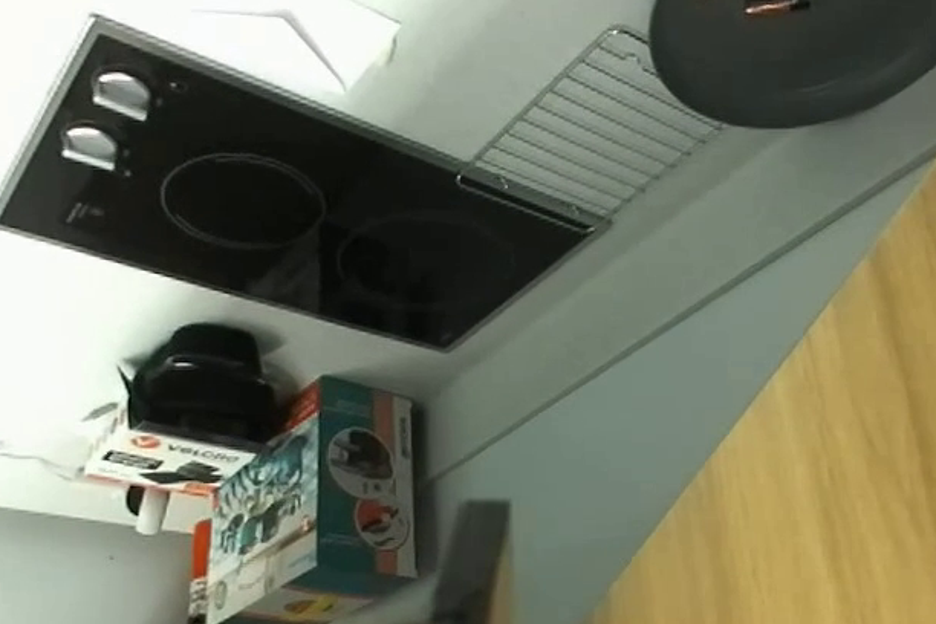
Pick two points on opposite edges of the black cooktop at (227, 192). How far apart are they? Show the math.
True size ≈ 48.4 cm
Endpoints: (46, 120), (503, 303)
Apparent size = √((503 − 46)² + (303 − 120)²) = 492 px
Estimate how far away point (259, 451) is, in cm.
139.4
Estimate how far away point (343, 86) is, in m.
0.912
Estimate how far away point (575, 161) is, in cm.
103.3
